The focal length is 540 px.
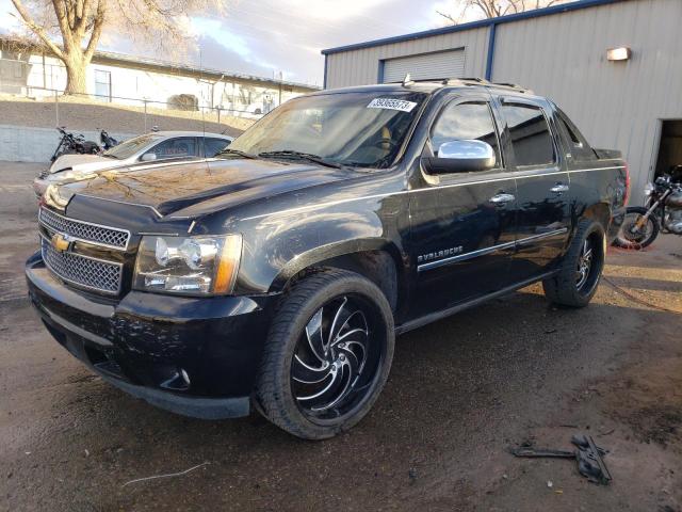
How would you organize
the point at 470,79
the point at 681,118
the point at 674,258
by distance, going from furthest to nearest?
the point at 681,118
the point at 674,258
the point at 470,79

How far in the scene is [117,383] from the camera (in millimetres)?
2574

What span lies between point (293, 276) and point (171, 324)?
61 cm

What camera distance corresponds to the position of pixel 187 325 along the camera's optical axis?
2270 millimetres

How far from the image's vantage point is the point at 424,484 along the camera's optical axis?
2.52 m

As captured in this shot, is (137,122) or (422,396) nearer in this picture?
(422,396)

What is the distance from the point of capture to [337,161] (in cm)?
329

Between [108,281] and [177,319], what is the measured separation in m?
0.49

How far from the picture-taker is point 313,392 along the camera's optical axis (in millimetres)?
2873

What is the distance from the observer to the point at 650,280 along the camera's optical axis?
653 cm

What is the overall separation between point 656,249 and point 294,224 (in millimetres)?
7972

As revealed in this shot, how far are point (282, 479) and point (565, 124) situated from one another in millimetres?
3893

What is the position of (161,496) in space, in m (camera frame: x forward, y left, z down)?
(2.38, 0.79, 1.05)

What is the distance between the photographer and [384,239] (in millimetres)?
2951

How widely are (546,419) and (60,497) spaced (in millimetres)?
2513

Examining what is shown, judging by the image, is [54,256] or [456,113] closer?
[54,256]

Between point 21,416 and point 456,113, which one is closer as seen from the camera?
point 21,416

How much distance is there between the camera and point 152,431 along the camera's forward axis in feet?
9.50

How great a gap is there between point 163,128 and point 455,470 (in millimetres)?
25676

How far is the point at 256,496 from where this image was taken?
2410 millimetres

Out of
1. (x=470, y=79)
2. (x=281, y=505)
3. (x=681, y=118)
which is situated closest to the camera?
(x=281, y=505)

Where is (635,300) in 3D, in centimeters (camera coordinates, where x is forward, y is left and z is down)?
(561, -304, 46)

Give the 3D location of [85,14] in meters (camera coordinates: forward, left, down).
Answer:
(28.17, 13.20, -12.48)
